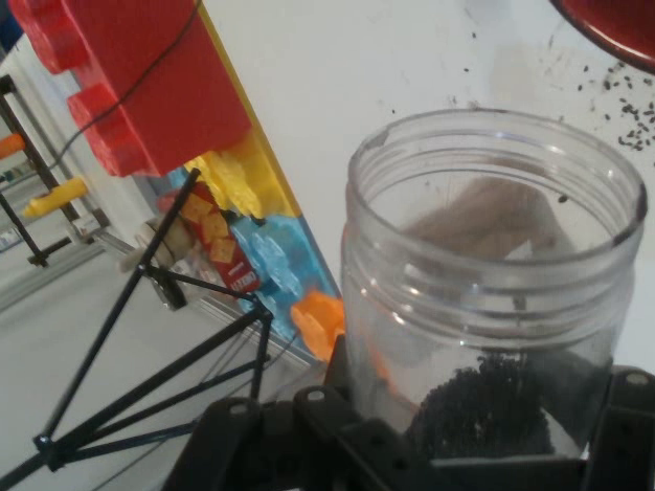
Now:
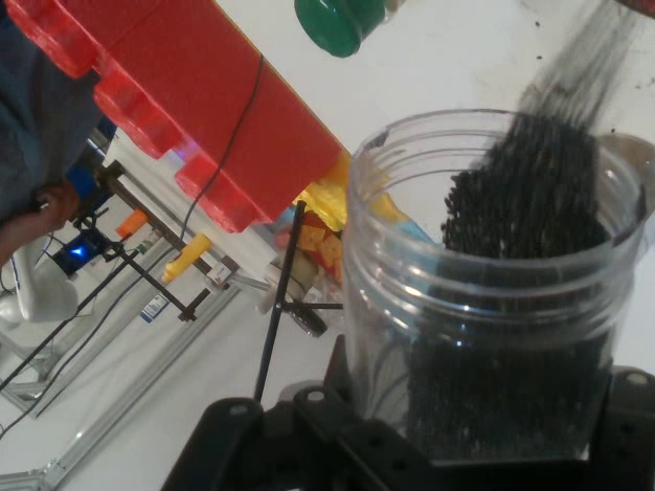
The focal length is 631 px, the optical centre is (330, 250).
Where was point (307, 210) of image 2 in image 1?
[199, 180]
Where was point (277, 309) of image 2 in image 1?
[139, 270]
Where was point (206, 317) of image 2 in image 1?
[60, 269]
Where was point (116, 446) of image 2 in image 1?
out of view
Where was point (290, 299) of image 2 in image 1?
[156, 265]
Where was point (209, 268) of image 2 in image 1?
[77, 216]
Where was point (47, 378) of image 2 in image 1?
out of view
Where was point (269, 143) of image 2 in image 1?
[179, 96]
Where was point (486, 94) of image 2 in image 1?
[407, 95]
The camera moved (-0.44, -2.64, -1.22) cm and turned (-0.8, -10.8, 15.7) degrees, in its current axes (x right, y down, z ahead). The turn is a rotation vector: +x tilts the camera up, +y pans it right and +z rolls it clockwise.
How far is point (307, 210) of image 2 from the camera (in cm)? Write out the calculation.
Same point in image 1: (199, 180)
Lens distortion: small
Corrected for the turn = (199, 180) rotated by (0.8, 10.8, -15.7) degrees = (303, 194)
Disparity in y = 194 − 210 = -16 px
Pixels from centre = 194 − 250 = -56 px
Depth = (focal length × move down − pixels from centre × move ahead) / disparity = (631 × (-2.64) − (-56) × (-1.22)) / (-16) = (-1665.84 − 68.32) / (-16) = -1734.16 / (-16) = 108.4 cm
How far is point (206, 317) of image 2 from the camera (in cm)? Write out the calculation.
Same point in image 1: (60, 269)
Lens distortion: small
Corrected for the turn = (60, 269) rotated by (0.8, 10.8, -15.7) degrees = (203, 312)
Disparity in y = 312 − 317 = -5 px, too small to triangulate
Depth ≈ 255.4 cm
